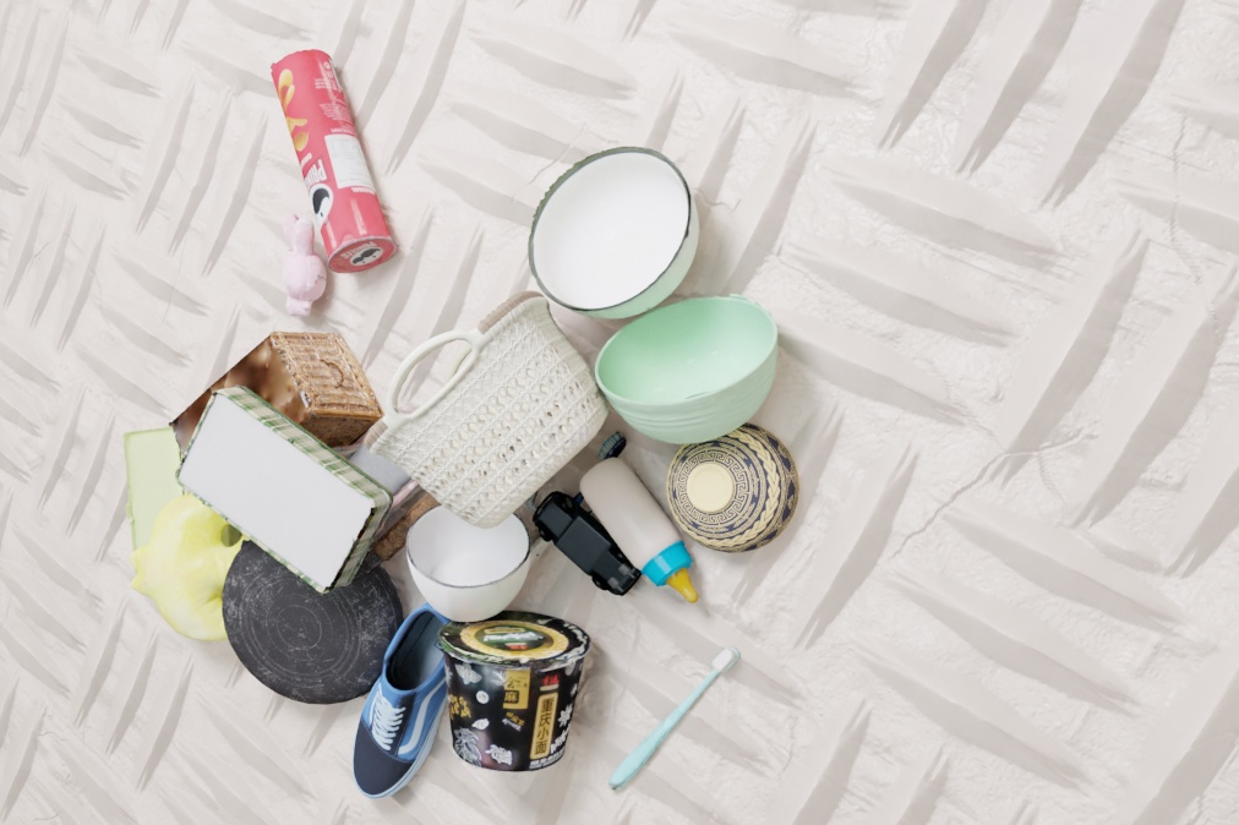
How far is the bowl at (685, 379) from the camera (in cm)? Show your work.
Opposite edges: (594, 367), (777, 367)
Real size: about 15.1 cm
Size in pixels = 777 - 594 = 183 px
Focal length: about 1120 px
Distance from the camera = focal length * real size / size in pixels = 1120 * 15.1 / 183 = 92.4 cm
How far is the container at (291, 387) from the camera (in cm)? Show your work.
Opposite edges: (170, 423), (380, 417)
Real size: about 22.1 cm
Size in pixels = sqrt((380 - 170)^2 + (423 - 417)^2) = 210 px
Distance from the camera = focal length * real size / size in pixels = 1120 * 22.1 / 210 = 117.9 cm
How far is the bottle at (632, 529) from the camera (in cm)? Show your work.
Opposite edges: (595, 464), (695, 602)
Real size: about 14.9 cm
Size in pixels = sqrt((695 - 595)^2 + (602 - 464)^2) = 170 px
Distance from the camera = focal length * real size / size in pixels = 1120 * 14.9 / 170 = 98.2 cm
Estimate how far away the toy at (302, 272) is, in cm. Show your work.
Opposite edges: (305, 218), (305, 316)
Real size: about 10.4 cm
Size in pixels = 316 - 218 = 98 px
Distance from the camera = focal length * real size / size in pixels = 1120 * 10.4 / 98 = 118.9 cm
